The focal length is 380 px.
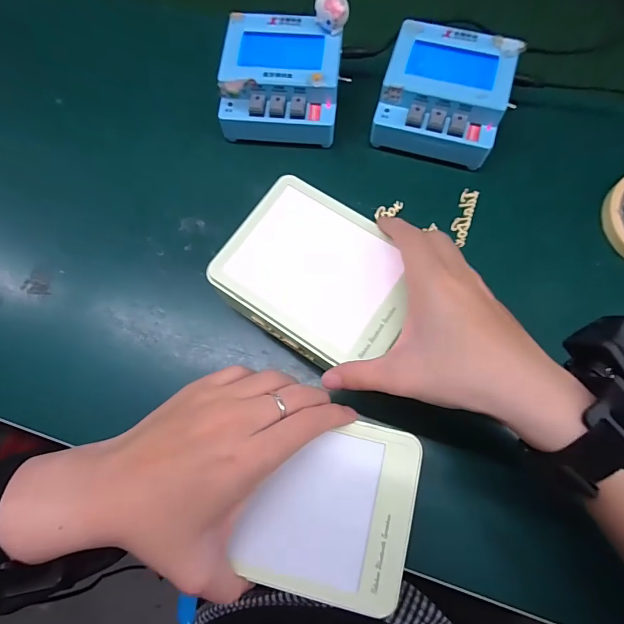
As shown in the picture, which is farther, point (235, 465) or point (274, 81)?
point (274, 81)

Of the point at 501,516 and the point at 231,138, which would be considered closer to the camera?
the point at 501,516

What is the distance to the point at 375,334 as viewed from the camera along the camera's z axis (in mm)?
253

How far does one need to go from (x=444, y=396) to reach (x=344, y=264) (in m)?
0.12

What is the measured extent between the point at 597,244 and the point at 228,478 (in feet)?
1.14

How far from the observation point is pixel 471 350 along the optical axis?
203mm

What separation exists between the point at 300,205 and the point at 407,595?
350 millimetres

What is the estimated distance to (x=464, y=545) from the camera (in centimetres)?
26.2

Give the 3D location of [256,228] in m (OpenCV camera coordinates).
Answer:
(-0.041, -0.061, 0.282)

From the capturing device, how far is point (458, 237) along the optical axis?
33.1 cm

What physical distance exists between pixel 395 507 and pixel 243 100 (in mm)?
344

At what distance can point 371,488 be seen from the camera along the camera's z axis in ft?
0.72

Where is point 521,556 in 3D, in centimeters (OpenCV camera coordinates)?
(14.1, 16.5, 24.6)

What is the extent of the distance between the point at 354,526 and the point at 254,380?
10.5 cm

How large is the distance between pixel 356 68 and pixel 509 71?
0.428 ft

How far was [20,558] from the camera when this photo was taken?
166 mm

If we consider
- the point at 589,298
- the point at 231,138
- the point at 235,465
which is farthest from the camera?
the point at 231,138

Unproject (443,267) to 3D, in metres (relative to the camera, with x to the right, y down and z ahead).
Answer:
(0.077, -0.026, 0.227)

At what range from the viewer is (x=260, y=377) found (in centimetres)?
23.2

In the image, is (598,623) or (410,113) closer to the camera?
(598,623)

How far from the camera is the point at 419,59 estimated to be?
341 millimetres

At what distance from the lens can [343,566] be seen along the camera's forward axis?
207 millimetres

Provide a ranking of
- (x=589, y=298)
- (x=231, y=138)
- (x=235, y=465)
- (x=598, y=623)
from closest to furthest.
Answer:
(x=235, y=465) < (x=598, y=623) < (x=589, y=298) < (x=231, y=138)
